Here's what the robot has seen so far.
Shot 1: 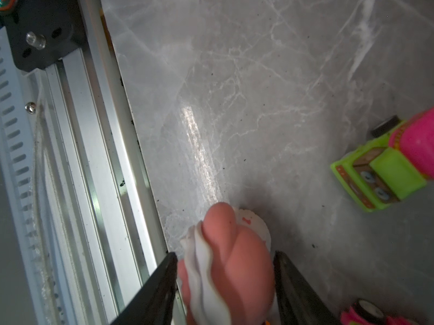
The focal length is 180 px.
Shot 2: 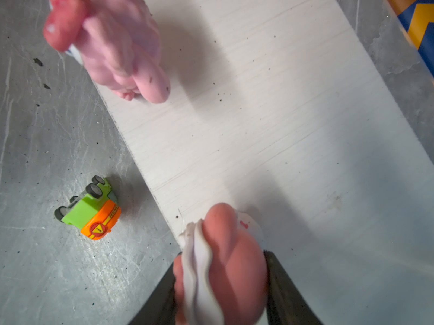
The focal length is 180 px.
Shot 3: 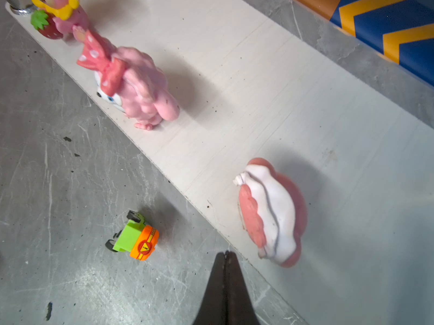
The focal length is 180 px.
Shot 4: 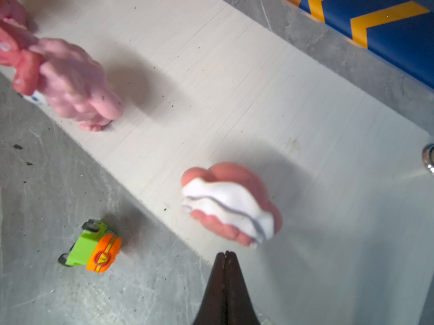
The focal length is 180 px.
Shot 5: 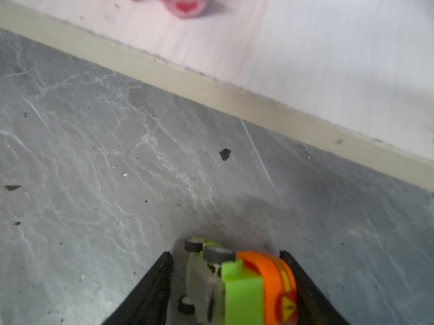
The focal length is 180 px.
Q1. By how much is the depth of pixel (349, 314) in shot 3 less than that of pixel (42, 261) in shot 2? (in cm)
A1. 5.3

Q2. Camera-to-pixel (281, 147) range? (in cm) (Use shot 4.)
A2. 15.1

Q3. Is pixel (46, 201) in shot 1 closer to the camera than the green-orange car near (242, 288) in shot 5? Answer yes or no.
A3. No

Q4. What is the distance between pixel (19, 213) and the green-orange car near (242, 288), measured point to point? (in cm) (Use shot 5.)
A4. 12.4

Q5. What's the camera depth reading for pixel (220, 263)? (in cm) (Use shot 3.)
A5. 8.4

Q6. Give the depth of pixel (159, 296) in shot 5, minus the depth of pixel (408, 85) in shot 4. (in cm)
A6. -16.6

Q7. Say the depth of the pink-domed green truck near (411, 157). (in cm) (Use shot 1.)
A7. 7.1

